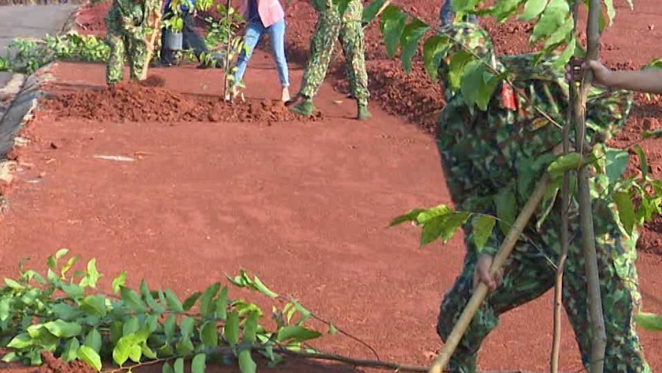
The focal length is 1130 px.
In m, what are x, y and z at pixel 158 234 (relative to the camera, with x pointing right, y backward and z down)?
(-0.99, -6.67, 0.27)

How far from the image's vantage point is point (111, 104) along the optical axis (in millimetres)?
10688

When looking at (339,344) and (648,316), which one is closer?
(648,316)

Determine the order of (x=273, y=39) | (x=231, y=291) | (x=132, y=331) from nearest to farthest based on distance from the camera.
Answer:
(x=132, y=331)
(x=231, y=291)
(x=273, y=39)

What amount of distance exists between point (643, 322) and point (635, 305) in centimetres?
15

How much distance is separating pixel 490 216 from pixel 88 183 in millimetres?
5030

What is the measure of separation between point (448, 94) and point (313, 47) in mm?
7241

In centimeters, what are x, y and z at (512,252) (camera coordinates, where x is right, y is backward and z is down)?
(59, -367, 22)

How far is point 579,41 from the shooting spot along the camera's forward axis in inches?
124

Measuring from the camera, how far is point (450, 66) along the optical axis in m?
3.14

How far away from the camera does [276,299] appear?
508cm

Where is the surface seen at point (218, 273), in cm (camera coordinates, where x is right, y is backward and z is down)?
(-58, -599, 45)

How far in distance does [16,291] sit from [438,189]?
3.90 metres

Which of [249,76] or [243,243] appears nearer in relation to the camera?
[243,243]

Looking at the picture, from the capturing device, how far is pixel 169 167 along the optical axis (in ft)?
28.0

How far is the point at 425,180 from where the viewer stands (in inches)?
332

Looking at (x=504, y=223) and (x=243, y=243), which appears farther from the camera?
(x=243, y=243)

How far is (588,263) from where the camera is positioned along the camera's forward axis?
10.4ft

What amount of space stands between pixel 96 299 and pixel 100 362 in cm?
38

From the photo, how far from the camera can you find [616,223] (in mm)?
3449

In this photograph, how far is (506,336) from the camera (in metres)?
5.11

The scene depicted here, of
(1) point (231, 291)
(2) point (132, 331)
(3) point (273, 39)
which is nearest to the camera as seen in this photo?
(2) point (132, 331)

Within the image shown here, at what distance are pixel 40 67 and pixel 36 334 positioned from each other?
11654 mm
